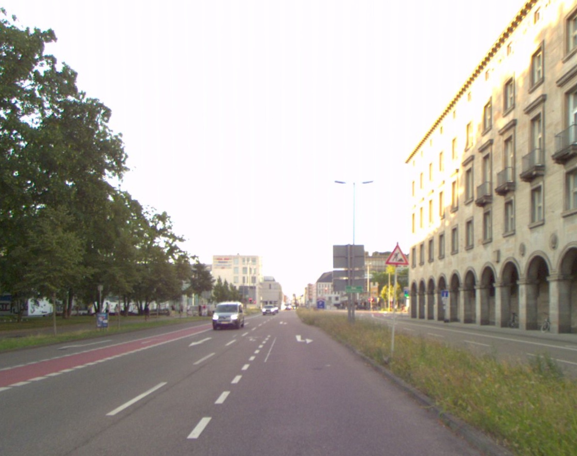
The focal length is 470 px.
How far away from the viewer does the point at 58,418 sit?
694 cm

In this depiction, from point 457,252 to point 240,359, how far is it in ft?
107

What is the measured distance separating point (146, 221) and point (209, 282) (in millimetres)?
10917

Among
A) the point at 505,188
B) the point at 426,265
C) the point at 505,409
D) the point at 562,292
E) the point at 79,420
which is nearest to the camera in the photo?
the point at 505,409

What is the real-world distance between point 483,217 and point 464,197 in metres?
4.79

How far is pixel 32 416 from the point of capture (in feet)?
23.3

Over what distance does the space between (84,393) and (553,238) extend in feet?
84.9

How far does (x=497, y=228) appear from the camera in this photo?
3439 centimetres

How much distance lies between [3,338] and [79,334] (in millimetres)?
4491

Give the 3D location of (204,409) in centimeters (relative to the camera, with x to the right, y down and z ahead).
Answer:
(-139, 297, 730)

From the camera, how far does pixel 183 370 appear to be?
12.1 meters

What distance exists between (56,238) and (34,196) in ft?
20.0

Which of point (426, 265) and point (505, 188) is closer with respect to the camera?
point (505, 188)

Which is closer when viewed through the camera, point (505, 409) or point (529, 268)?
point (505, 409)

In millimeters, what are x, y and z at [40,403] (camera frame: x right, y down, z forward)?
(-4533, 3192, 8144)

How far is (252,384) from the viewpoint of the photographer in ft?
31.5

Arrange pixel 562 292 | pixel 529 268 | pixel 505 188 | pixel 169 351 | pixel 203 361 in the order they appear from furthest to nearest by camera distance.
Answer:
pixel 505 188 > pixel 529 268 > pixel 562 292 > pixel 169 351 > pixel 203 361

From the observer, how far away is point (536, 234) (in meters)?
28.9

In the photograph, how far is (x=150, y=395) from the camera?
8681mm

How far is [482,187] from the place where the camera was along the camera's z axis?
36.6 m

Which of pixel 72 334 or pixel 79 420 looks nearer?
pixel 79 420

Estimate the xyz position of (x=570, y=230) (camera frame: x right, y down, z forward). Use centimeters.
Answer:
(1490, 27, 2541)

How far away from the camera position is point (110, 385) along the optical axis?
32.4 feet
